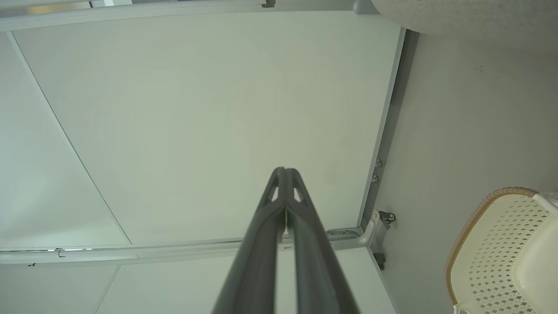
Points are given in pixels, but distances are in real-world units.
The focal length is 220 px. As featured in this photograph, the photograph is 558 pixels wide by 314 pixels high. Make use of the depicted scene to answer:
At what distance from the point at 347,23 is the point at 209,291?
1.073 meters

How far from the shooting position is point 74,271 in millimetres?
923

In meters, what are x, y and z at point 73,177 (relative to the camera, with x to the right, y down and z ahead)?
(-0.840, 0.086, 0.845)

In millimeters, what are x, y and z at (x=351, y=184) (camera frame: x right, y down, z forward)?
(327, 126, 953)

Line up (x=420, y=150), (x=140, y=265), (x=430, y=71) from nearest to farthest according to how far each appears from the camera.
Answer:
(x=430, y=71)
(x=420, y=150)
(x=140, y=265)

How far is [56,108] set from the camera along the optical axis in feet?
2.306

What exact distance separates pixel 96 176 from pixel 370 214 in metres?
1.243

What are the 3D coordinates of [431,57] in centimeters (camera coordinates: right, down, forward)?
(45.8, -29.6, 62.4)

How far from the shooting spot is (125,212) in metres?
0.958

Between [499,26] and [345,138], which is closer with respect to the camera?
[499,26]

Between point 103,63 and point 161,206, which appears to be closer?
point 103,63

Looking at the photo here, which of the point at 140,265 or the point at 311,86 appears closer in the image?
the point at 311,86

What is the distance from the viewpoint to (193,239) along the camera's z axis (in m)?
1.072

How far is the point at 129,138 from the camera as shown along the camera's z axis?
2.544 ft

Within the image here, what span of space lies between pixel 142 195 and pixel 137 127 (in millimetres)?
325

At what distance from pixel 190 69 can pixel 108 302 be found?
3.117 feet

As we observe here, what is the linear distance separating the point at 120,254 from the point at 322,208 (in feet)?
3.264

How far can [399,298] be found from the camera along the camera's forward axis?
88.1 centimetres

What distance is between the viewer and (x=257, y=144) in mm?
823

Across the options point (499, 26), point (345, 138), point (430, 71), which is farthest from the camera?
point (345, 138)

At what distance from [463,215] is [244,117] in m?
0.716

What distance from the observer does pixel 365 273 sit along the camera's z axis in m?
0.871

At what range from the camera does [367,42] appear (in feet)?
2.169
